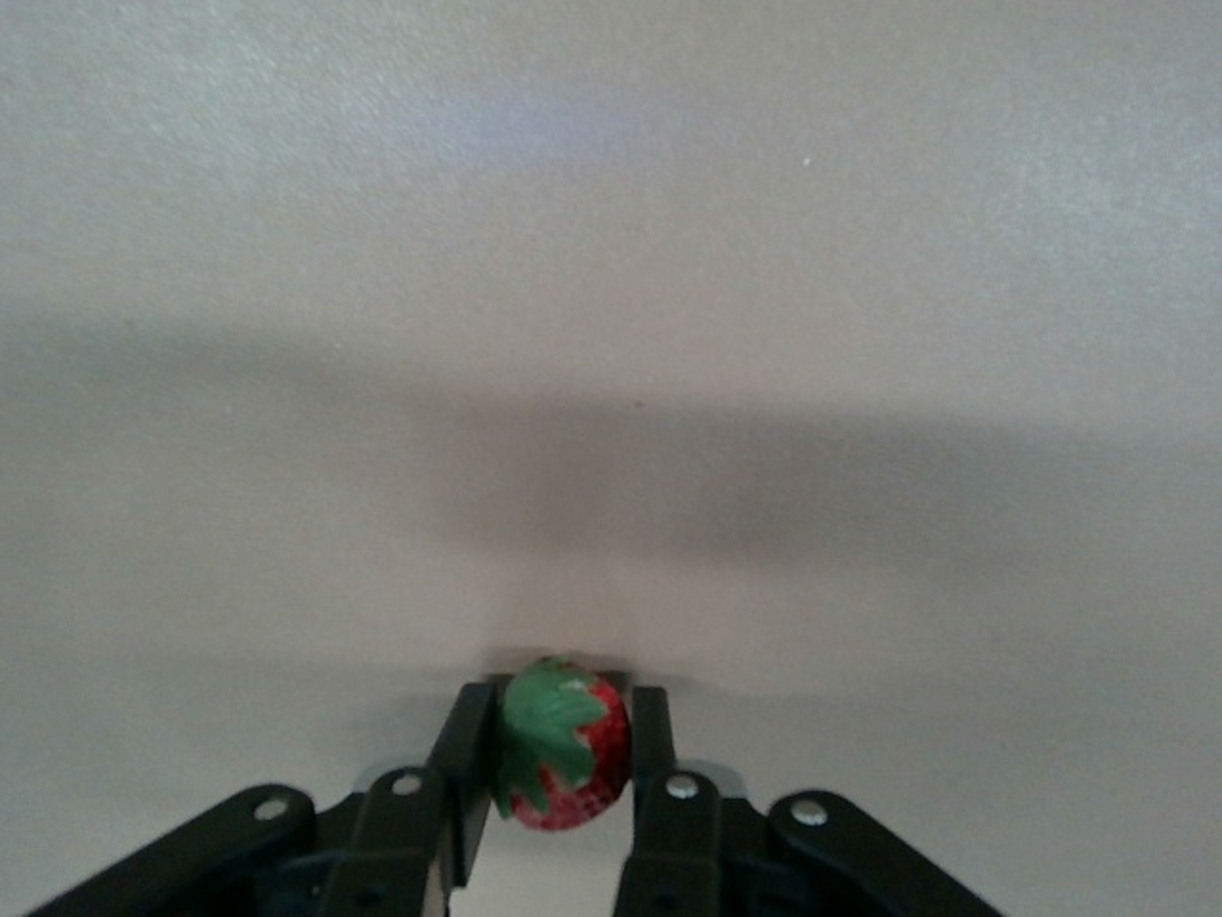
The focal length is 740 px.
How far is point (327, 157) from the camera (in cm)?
13.6
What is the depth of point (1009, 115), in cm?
13.9
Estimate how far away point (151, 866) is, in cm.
9.8
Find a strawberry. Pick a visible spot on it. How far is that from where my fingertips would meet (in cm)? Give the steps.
Where the fingertips would meet: pixel (567, 730), depth: about 16.4 cm
Strawberry: pixel (562, 736), depth: about 13.6 cm
Forward = object depth - fingertip depth = 13.6 - 16.4 = -2.8 cm
Right of the fingertips: about 0.1 cm
Down from the fingertips: about -0.9 cm
Distance = sqrt(forward^2 + right^2 + down^2) = sqrt((-2.8)^2 + 0.1^2 + (-0.9)^2) = 2.9 cm
